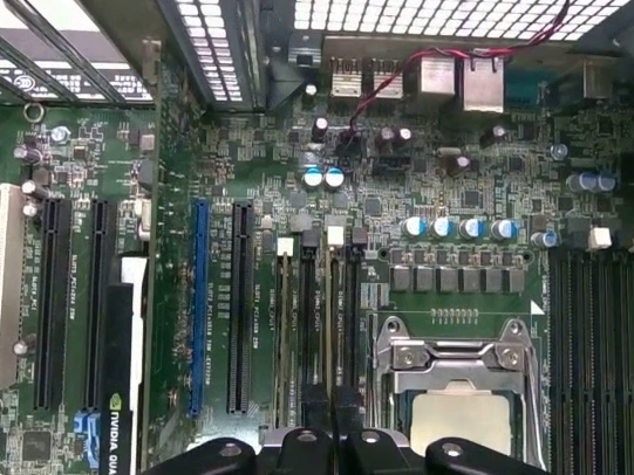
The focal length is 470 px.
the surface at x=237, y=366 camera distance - 20.0 cm
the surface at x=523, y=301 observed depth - 21.4 cm
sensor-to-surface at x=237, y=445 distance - 10.7 cm
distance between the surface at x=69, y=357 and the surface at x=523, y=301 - 20.3 cm
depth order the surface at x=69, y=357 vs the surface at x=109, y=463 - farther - the surface at x=69, y=357
